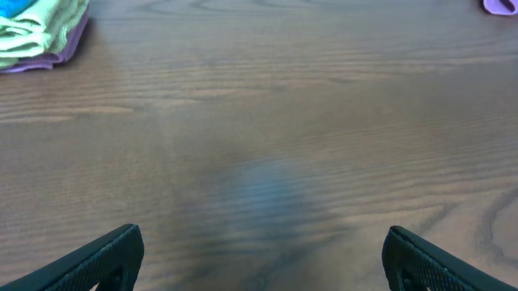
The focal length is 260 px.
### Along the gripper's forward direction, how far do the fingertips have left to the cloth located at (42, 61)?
Around 25.3 centimeters forward.

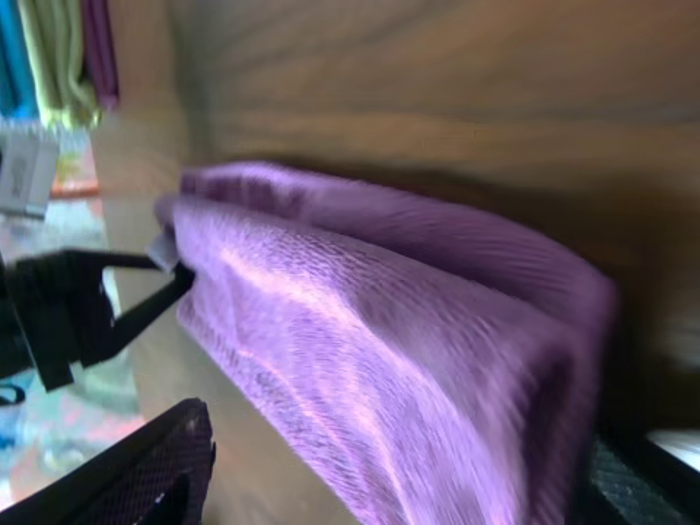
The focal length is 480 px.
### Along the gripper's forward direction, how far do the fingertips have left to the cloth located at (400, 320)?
Around 1.1 centimeters forward.

